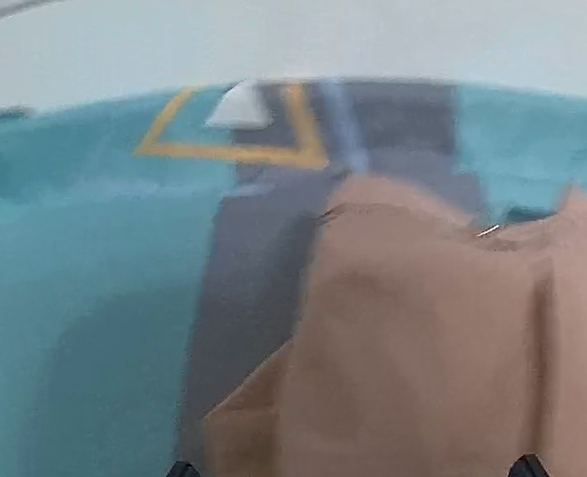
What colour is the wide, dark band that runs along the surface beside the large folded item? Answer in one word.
Gray
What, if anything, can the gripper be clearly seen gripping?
Nothing clearly gripped
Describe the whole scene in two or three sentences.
A large tan-brown item with folds and creases fills the lower right of a blurry view, lying on a mostly teal surface. Near the far edge of the surface are a yellow-orange angular outline and a small white shape. Behind the edge is a pale background, and two dark tips show at the bottom of the photo.
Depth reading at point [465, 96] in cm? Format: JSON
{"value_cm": 36.0}
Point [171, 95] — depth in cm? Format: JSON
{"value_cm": 36.4}
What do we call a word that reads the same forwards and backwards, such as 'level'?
It is called a palindrome.
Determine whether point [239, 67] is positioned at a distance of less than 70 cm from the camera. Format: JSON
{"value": true}
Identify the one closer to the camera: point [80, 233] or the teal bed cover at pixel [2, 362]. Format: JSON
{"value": "teal bed cover at pixel [2, 362]"}
